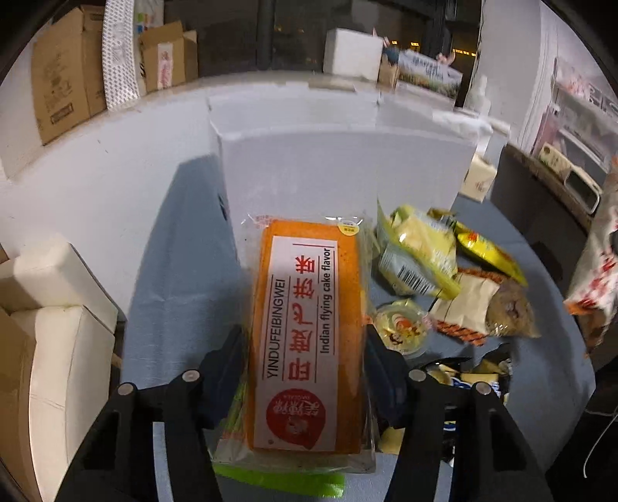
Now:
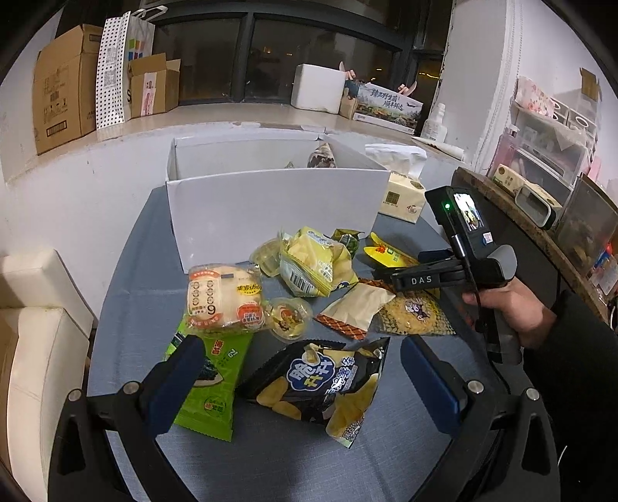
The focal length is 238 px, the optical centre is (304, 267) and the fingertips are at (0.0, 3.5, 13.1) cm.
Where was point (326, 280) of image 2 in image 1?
[447, 278]
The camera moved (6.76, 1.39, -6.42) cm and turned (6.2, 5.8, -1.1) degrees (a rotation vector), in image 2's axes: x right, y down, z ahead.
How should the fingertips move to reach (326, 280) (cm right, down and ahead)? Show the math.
In image 1: (447, 278)
Lens distortion: too large to triangulate
Estimated depth ~ 22.3 cm
Right of the camera = (x - centre x) * depth / focal length = (326 - 304) * 22.3 / 238 = 2.1 cm
Down from the camera = (y - centre y) * depth / focal length = (280 - 267) * 22.3 / 238 = 1.2 cm
Offset = (right, down, depth) - fingertips = (2.1, 1.2, 22.3) - (0.0, 3.5, 13.1) = (2.1, -2.3, 9.2) cm
Between the fingers? no
